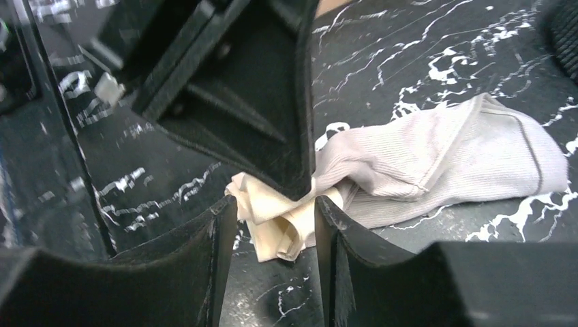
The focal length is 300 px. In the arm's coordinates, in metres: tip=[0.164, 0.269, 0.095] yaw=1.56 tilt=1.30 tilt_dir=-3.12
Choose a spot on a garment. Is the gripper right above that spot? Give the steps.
Garment: pixel (466, 152)
Where the gripper would land: (286, 228)
Gap right in the picture ≈ 0.136 m
Gap up in the picture ≈ 0.053 m
Picture right, in the arm's axes = (cos(yaw), sin(yaw)) = (cos(1.56), sin(1.56)) = (0.011, 1.000)
Picture up, in the arm's axes = (-sin(yaw), cos(yaw)) = (-1.000, 0.011)
Move = gap right × picture right + gap up × picture up = 0.136 × (0.011, 1.000) + 0.053 × (-1.000, 0.011) = (-0.052, 0.137) m
New position = tip + move = (0.164, 0.269) + (-0.052, 0.137) = (0.112, 0.406) m
Length of the move = √((-0.052)² + 0.137²) = 0.147 m
Lined up (within 0.02 m)? 0.147 ≥ 0.02, so no
